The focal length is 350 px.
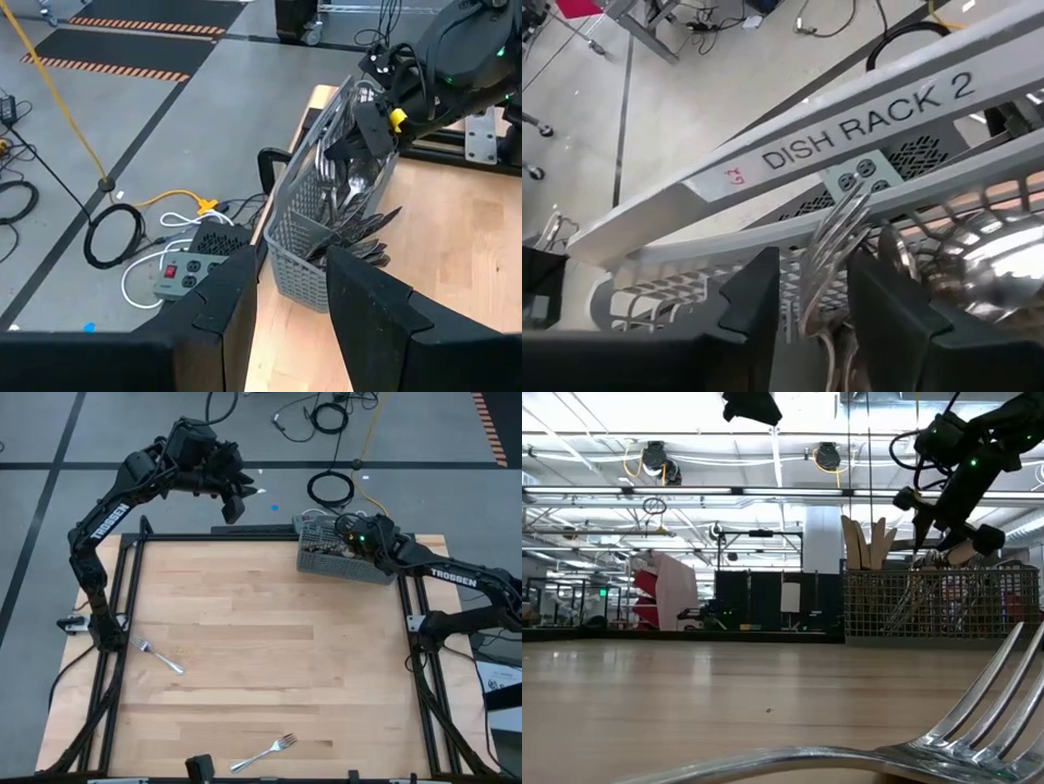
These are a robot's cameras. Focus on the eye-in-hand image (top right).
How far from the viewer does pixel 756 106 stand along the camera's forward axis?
5.946 ft

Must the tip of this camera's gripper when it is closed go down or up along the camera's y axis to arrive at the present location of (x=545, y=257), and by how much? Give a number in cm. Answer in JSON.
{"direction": "down", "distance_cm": 38.9}

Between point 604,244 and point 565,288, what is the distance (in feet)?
8.444

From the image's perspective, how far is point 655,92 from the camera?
254.0 cm

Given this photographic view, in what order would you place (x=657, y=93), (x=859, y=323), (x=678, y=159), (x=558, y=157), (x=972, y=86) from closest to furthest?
(x=972, y=86) → (x=859, y=323) → (x=678, y=159) → (x=657, y=93) → (x=558, y=157)

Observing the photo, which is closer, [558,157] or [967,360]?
[967,360]

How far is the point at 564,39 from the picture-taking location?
4.556 m

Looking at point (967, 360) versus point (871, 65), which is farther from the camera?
point (871, 65)

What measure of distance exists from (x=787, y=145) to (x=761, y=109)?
174.0 cm

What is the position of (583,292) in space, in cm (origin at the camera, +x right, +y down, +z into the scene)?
(-121.6, 58.7, 211.9)

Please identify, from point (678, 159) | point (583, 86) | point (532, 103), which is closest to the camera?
point (678, 159)

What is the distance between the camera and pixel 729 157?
0.092 m

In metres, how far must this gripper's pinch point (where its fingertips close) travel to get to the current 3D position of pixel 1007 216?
0.072

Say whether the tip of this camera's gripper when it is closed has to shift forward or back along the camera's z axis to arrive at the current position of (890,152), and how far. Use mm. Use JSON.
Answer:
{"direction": "forward", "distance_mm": 501}

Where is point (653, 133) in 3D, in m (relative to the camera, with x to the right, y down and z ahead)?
(-0.862, -0.414, 2.325)

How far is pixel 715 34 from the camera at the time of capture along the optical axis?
2338 millimetres

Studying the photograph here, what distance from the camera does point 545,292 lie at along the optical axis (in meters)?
2.205

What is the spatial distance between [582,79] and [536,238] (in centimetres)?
173.1

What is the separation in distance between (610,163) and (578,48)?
2.437m

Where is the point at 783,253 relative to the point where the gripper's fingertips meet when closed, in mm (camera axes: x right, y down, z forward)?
(-10, 4, 31)

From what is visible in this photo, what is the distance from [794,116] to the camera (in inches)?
3.24

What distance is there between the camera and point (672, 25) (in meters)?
2.792

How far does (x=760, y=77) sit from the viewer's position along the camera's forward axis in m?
1.874

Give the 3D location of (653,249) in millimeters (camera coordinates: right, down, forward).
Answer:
(-56, 23, 151)

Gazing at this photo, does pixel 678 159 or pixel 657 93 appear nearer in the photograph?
pixel 678 159

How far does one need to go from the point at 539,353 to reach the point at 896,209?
10.4 centimetres

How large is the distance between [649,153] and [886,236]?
2.329 m
